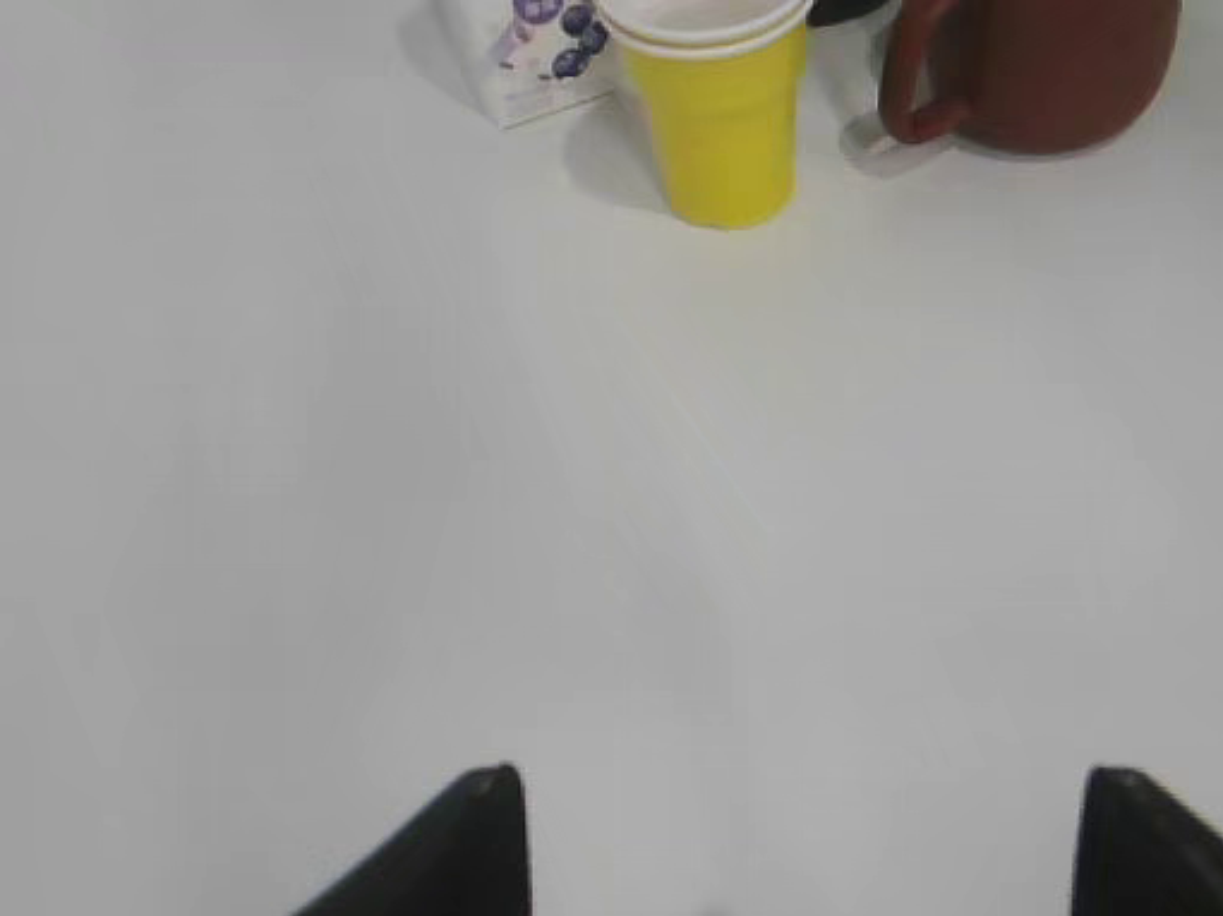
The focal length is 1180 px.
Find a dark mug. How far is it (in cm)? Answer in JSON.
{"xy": [1041, 77], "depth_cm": 41.4}
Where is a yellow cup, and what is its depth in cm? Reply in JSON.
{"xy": [723, 101], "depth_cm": 38.3}
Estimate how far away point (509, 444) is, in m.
0.373
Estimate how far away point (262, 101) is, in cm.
49.3
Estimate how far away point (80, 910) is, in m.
0.293
